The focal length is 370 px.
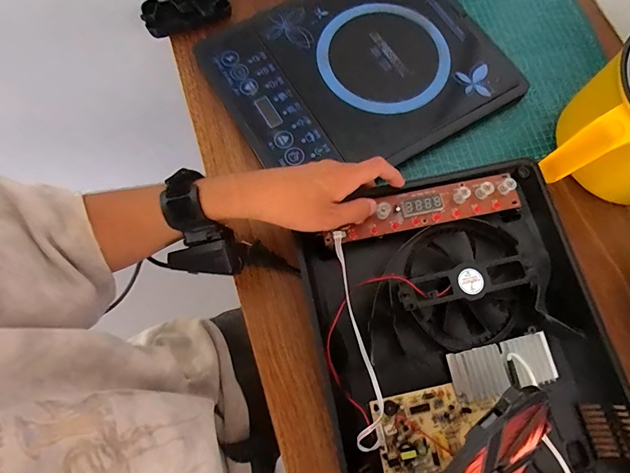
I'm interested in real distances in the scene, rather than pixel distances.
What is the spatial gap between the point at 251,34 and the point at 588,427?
0.58 meters

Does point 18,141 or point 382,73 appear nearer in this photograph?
point 382,73

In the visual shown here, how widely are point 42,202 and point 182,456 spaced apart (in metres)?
0.24

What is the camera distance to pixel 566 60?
0.49 m

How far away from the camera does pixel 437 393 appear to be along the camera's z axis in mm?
358

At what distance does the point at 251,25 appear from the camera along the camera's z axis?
0.49 metres

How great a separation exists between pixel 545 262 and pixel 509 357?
11.2 centimetres

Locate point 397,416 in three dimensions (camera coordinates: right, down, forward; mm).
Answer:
(80, 169, 350)

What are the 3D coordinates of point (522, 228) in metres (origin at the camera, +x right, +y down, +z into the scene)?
(0.229, -0.009, 0.396)

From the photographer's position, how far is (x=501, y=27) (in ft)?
1.65

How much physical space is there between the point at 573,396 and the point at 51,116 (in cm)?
91.4

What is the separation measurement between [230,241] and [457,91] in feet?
1.11

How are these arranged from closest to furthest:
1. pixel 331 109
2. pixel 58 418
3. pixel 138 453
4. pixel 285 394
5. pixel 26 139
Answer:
pixel 58 418
pixel 138 453
pixel 285 394
pixel 331 109
pixel 26 139

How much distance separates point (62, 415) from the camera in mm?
237

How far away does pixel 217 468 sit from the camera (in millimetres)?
343

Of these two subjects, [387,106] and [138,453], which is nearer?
[138,453]

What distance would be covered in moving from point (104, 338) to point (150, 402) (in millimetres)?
65

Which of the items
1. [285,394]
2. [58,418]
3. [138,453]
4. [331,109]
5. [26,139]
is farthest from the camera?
[26,139]

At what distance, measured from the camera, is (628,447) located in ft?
1.10

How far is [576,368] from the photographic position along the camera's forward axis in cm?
36.9

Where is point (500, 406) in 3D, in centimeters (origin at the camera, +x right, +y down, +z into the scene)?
(12.0, 10.9, 23.5)

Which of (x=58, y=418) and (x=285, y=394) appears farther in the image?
(x=285, y=394)

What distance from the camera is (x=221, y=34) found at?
1.610ft
